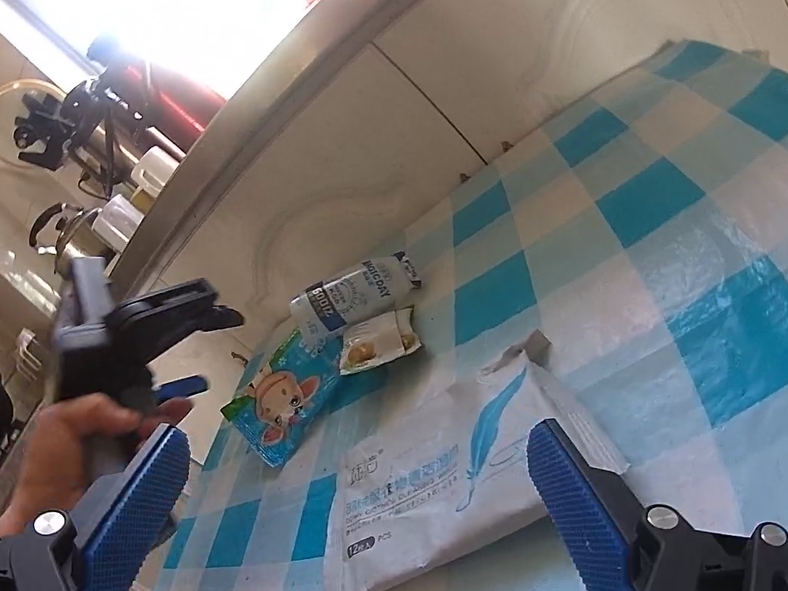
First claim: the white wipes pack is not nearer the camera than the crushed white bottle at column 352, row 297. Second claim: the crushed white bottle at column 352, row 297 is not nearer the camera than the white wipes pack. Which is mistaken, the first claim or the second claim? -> The first claim
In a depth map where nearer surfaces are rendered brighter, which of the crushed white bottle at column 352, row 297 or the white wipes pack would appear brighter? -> The white wipes pack
